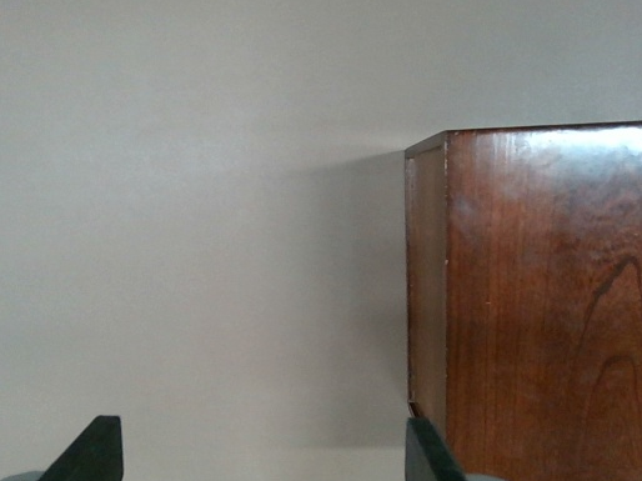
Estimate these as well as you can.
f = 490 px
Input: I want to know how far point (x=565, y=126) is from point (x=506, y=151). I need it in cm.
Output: 5.3 centimeters.
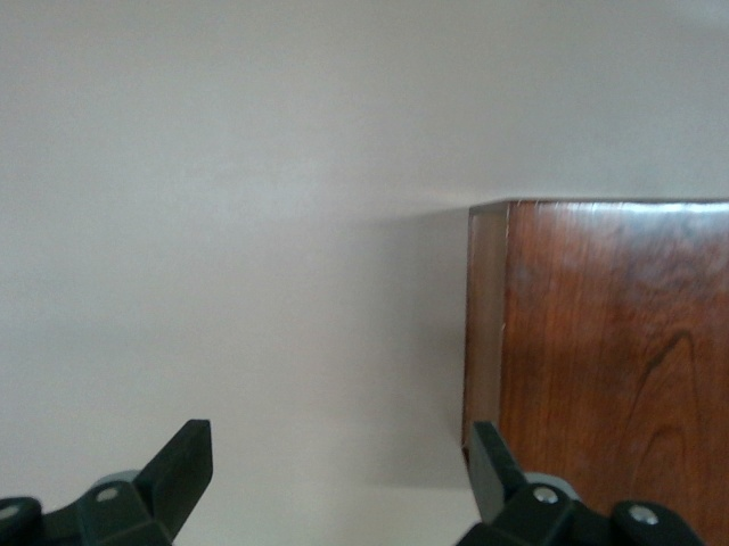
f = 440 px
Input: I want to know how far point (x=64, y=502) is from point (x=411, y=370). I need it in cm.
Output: 58.6 centimeters.
